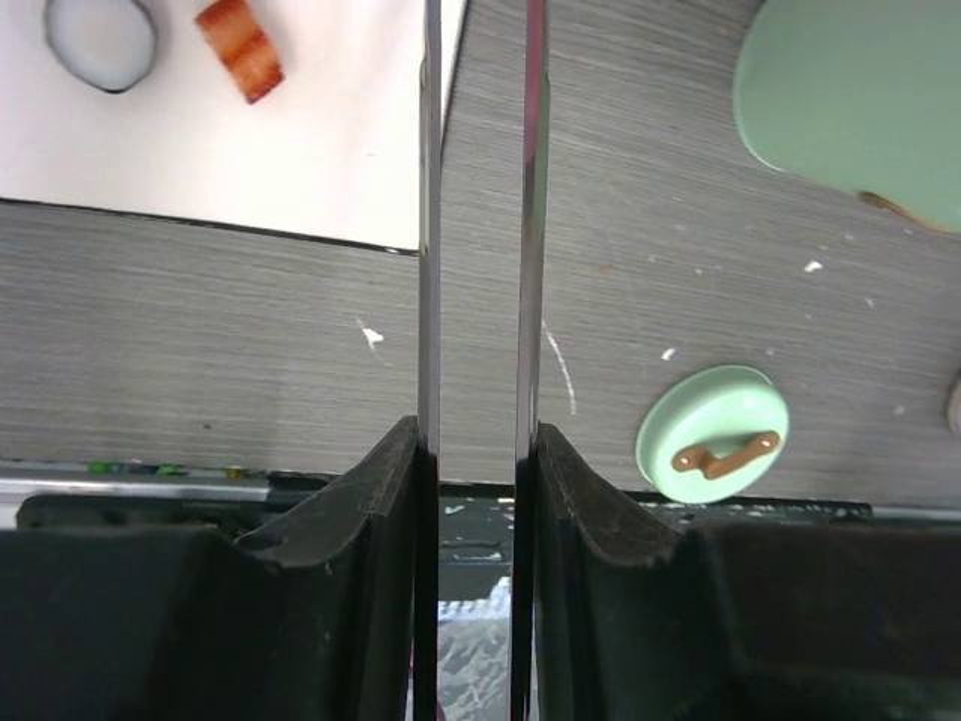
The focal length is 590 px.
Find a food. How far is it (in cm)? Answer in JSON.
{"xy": [234, 36], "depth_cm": 21.9}
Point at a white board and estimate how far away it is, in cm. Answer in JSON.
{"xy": [316, 161], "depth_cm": 25.6}
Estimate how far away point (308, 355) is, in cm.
32.2
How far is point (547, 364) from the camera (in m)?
0.362
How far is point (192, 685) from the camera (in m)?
0.033
